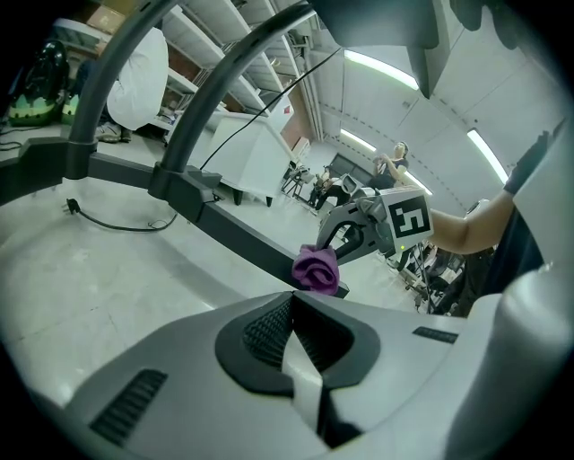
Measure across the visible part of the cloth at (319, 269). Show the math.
Physical span ≈ 7.2 cm
Endpoints: (291, 266), (338, 272)
Span in the image = √((338 - 291)² + (272 - 266)²) = 47 px
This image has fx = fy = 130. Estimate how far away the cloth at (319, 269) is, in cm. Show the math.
Distance = focal length · physical span / span in the image = 130 · 7.2 / 47 = 19.9 cm
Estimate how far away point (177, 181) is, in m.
0.202
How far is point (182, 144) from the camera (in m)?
0.186
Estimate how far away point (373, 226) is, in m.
0.201
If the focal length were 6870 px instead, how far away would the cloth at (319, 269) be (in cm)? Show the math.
Distance = focal length · physical span / span in the image = 6870 · 7.2 / 47 = 1052.4 cm
